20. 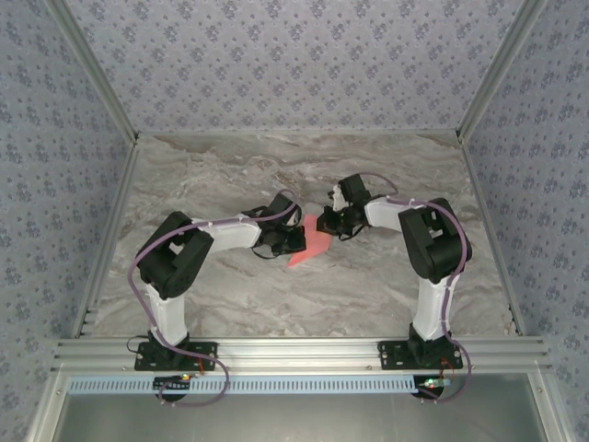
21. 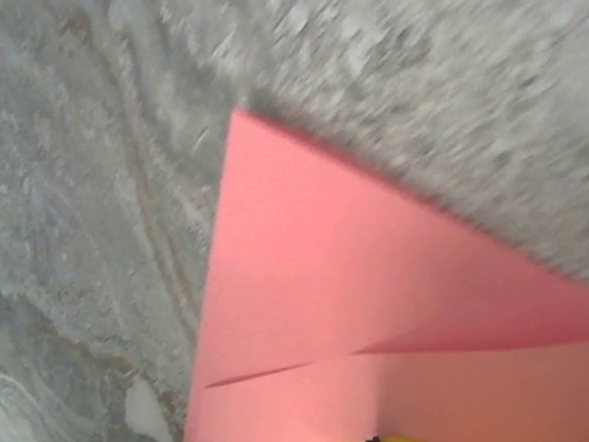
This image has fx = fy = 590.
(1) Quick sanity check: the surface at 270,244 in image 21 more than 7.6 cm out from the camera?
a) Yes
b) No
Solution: a
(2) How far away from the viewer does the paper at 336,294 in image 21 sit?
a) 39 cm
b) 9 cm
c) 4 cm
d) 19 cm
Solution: b
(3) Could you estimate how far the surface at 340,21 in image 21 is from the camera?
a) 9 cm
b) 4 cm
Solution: a
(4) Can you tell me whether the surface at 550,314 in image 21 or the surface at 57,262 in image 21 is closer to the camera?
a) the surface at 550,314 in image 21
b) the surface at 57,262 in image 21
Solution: a
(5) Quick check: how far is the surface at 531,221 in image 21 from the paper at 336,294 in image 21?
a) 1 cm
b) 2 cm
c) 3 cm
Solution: c
